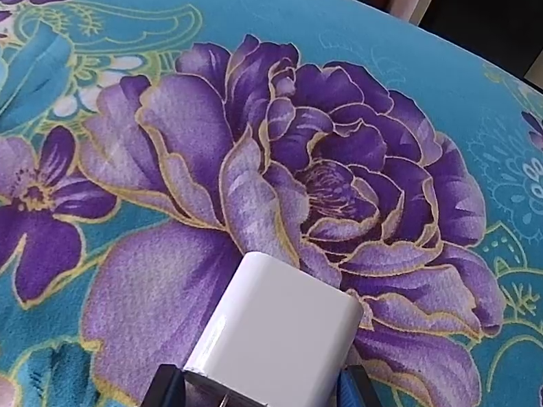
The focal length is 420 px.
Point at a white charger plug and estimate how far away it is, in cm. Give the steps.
Position in the image: (273, 346)
Edge pixels: (203, 331), (329, 394)
Size in pixels = √((329 - 203)² + (394 - 331)²) = 141 px
Physical size ≈ 4.0 cm
Depth = focal length · physical size / size in pixels = 420 · 4.0 / 141 = 11.9 cm
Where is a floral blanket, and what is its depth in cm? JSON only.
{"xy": [14, 213], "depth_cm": 13.7}
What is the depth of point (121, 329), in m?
0.129
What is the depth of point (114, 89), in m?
0.178
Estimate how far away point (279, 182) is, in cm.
17.2
